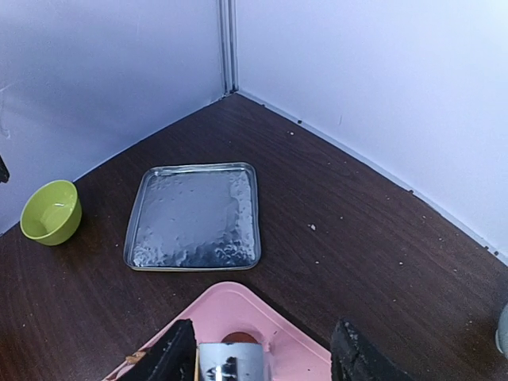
Should the camera pan right to bring the green bowl seen at (51, 212) to the centre of the shot?
=> No.
Scanning this image right to left, as in Arabic, would you reach the green bowl seen at (51, 212) after or before the centre?
=> After.
